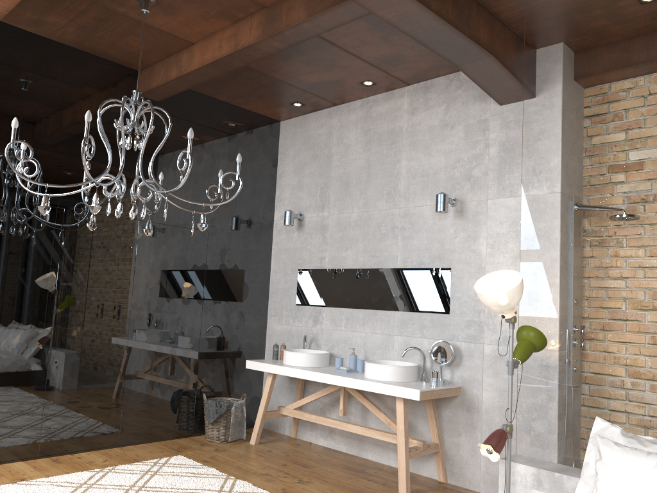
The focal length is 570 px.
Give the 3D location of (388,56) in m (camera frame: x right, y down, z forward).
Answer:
(0.49, -1.54, 4.62)

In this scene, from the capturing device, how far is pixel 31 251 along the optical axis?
450 centimetres

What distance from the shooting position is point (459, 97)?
4.80 metres

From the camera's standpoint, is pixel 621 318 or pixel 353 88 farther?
pixel 353 88

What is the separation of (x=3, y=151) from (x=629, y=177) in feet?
14.3

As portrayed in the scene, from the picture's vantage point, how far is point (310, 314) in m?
5.74

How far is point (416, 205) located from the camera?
196 inches

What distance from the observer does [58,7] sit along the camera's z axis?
162 inches

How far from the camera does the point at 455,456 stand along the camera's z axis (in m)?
4.44

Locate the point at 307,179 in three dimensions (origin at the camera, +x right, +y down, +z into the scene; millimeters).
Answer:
(-227, -708, 6005)

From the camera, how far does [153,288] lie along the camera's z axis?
5235 millimetres

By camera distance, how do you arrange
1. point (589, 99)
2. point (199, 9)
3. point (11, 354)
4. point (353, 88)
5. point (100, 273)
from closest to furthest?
1. point (589, 99)
2. point (199, 9)
3. point (11, 354)
4. point (100, 273)
5. point (353, 88)

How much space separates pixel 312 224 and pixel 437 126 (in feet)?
5.47

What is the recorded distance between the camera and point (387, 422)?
4.60 metres

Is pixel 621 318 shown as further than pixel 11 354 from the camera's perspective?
No

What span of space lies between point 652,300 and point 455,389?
177 cm

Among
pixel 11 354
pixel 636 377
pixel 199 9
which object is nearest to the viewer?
pixel 636 377

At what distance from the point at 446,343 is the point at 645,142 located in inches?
81.6

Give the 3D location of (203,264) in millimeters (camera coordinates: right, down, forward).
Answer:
(-1242, 181, 5632)

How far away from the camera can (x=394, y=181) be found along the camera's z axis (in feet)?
17.0

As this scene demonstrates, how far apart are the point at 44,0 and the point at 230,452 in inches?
152

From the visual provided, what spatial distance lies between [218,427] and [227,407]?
8.4 inches

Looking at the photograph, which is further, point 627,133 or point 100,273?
point 100,273
